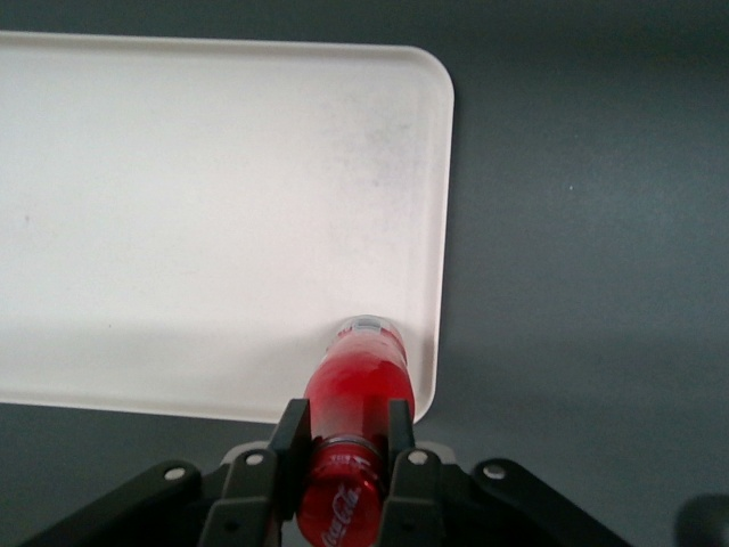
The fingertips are 16 cm off the table.
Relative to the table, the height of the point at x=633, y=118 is 0 cm.
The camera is 31 cm above the table.
